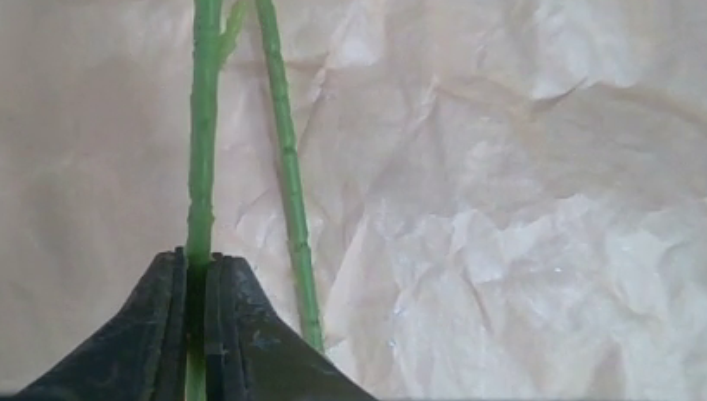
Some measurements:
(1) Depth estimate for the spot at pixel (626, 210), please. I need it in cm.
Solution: 21.9 centimetres.
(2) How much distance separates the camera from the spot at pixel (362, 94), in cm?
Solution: Close to 21.5 centimetres.
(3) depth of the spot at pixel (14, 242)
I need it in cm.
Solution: Maybe 20.2 centimetres.
